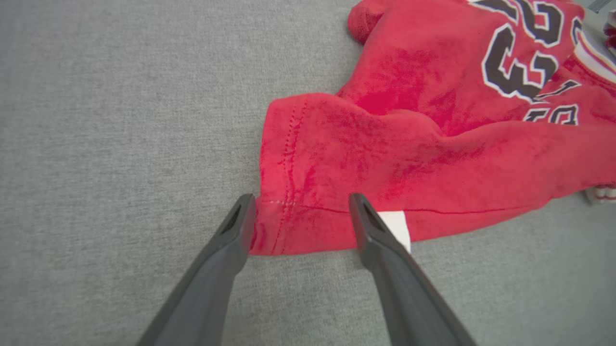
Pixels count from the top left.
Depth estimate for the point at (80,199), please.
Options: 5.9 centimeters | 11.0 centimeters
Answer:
11.0 centimeters
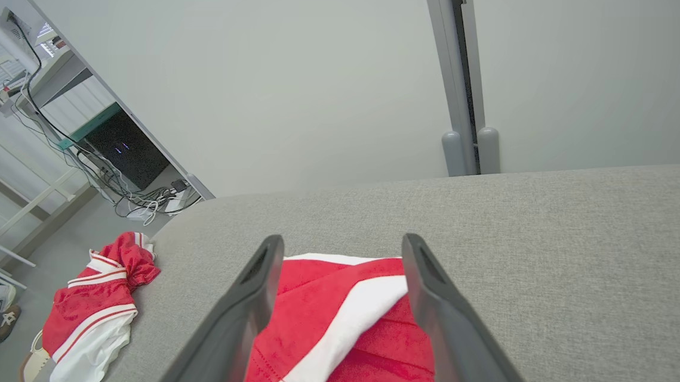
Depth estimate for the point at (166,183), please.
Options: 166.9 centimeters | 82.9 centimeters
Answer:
166.9 centimeters
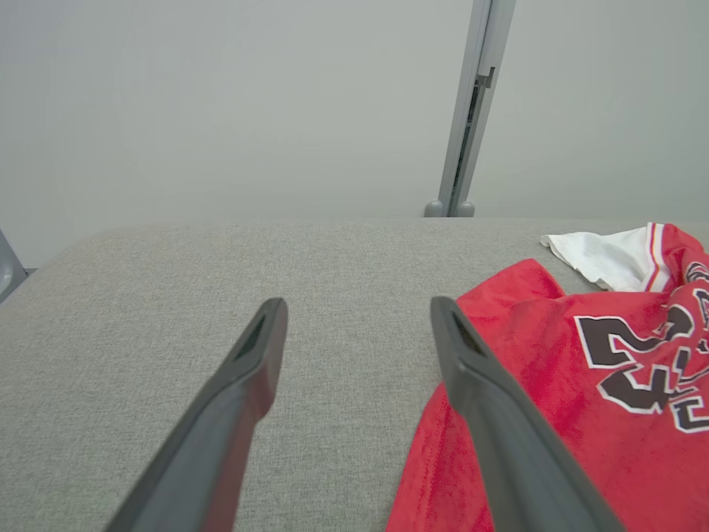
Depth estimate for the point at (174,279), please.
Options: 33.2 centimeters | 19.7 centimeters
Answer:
33.2 centimeters
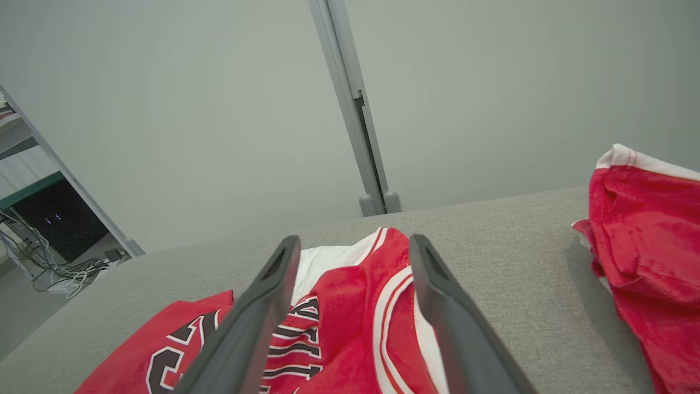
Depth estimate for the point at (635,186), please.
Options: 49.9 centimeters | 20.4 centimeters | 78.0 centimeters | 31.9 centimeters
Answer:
20.4 centimeters
